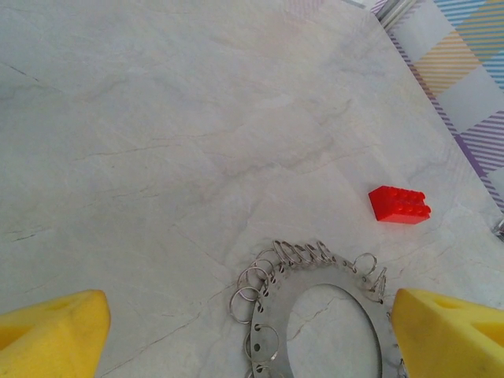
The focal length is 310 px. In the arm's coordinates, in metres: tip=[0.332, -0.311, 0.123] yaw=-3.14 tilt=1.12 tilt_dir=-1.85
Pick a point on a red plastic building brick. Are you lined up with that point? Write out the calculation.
Red plastic building brick: pixel (399, 205)
Where the gripper would land if lowered vertically: (155, 347)
Gap right in the image ≈ 0.210 m
Gap up in the image ≈ 0.134 m
Image right, in the arm's axes = (cos(yaw), sin(yaw)) = (cos(-3.14), sin(-3.14)) = (-1.000, -0.002)
Image up, in the arm's axes = (-sin(yaw), cos(yaw)) = (0.002, -1.000)
Move = gap right × image right + gap up × image up = 0.210 × (-1.000, -0.002) + 0.134 × (0.002, -1.000) = (-0.210, -0.134) m
New position = tip + move = (0.332, -0.311) + (-0.210, -0.134) = (0.122, -0.445) m
Distance to move = √((-0.210)² + (-0.134)²) = 0.249 m
Lined up (within 0.02 m)? 0.249 ≥ 0.02, so no
